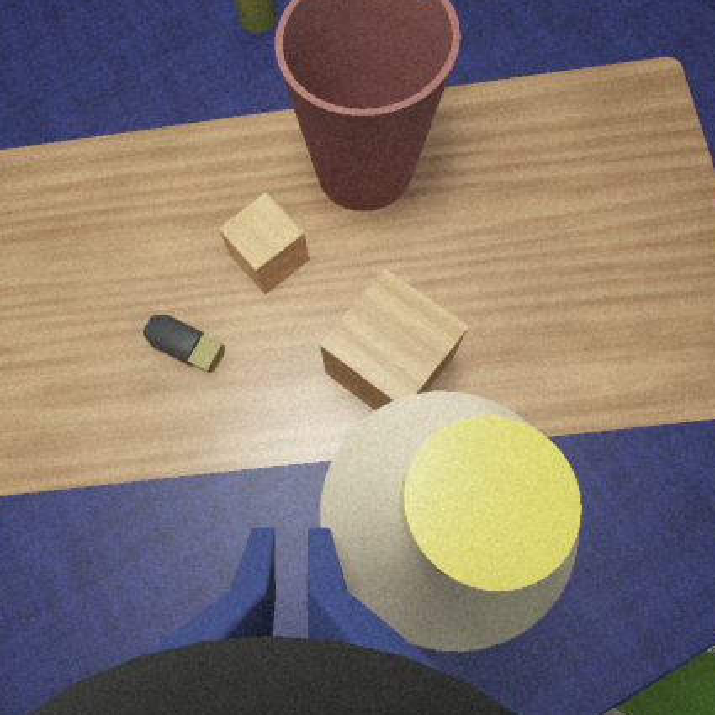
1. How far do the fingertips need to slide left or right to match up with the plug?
The sideways correction needed to align the end effector with the plug is 0.056 m left.
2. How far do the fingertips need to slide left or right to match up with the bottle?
The sideways correction needed to align the end effector with the bottle is 0.030 m right.
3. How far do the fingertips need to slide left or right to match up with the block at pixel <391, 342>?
The sideways correction needed to align the end effector with the block at pixel <391, 342> is 0.040 m right.
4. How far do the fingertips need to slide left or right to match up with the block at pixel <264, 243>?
The sideways correction needed to align the end effector with the block at pixel <264, 243> is 0.016 m left.
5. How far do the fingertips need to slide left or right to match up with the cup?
The sideways correction needed to align the end effector with the cup is 0.034 m right.
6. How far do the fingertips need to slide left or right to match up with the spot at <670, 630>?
The sideways correction needed to align the end effector with the spot at <670, 630> is 0.162 m right.
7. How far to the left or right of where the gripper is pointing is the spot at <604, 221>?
The side-to-side move that centers the gripper on the spot at <604, 221> is 0.158 m right.
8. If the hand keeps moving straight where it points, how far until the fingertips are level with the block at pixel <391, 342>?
The approach-axis offset between the TCP and the block at pixel <391, 342> is 0.119 m.
